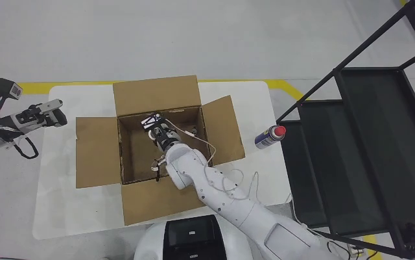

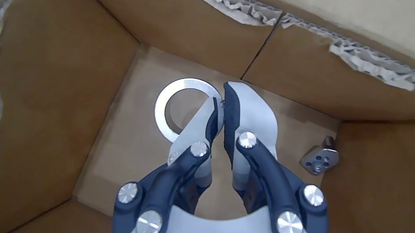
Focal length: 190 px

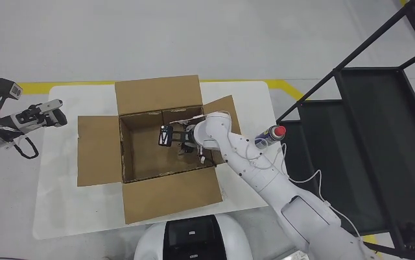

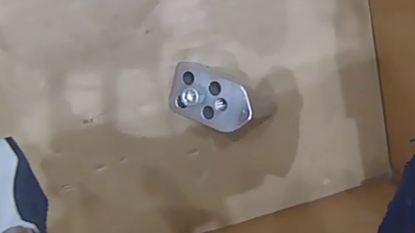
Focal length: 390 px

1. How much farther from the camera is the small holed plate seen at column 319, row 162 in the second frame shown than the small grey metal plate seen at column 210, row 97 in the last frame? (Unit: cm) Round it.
3 cm.
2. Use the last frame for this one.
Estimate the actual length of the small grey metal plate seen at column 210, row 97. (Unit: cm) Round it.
Approx. 4 cm.
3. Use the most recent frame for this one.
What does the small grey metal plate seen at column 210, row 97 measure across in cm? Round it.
Approx. 3 cm.
